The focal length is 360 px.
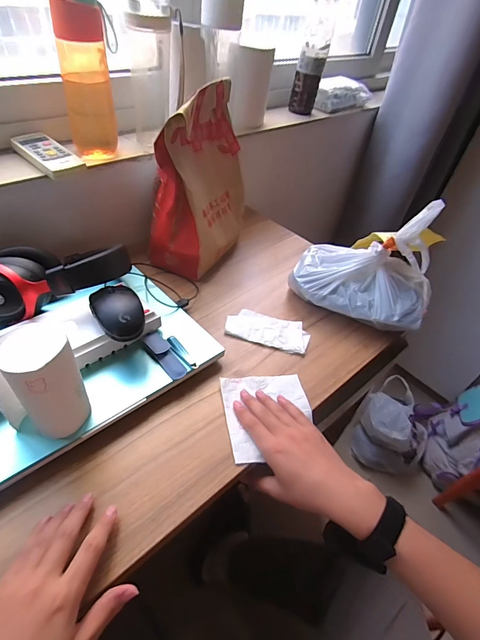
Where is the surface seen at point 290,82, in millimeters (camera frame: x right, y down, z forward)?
(117, -561, 903)

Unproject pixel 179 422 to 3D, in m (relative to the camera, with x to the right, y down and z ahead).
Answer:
(-0.078, 0.132, 0.441)

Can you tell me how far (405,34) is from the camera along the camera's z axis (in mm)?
956

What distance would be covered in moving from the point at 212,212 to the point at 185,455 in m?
0.42

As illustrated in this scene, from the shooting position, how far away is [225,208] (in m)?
0.69

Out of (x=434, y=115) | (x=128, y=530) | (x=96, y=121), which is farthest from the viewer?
(x=434, y=115)

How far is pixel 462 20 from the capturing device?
2.710 feet

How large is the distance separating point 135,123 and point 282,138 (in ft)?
1.87

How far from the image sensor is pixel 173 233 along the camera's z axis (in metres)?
0.61

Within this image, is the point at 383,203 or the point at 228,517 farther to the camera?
the point at 383,203

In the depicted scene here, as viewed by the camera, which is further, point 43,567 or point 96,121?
point 96,121

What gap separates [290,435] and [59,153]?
530 mm

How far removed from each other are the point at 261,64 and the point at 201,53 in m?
0.15

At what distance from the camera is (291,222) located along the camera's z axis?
47.39 inches

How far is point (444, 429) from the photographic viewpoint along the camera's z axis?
3.995 ft

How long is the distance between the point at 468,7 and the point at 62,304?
100.3 cm

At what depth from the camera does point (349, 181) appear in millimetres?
1167

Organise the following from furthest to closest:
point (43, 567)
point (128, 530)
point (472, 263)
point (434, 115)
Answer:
point (472, 263) > point (434, 115) > point (128, 530) > point (43, 567)

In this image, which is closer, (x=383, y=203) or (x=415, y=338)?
(x=383, y=203)

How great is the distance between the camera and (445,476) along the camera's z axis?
3.869 feet

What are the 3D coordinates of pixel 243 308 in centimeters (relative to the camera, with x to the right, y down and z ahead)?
(0.4, -1.7, 61.8)

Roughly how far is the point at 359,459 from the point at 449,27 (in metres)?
1.19

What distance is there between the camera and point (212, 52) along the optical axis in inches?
26.13
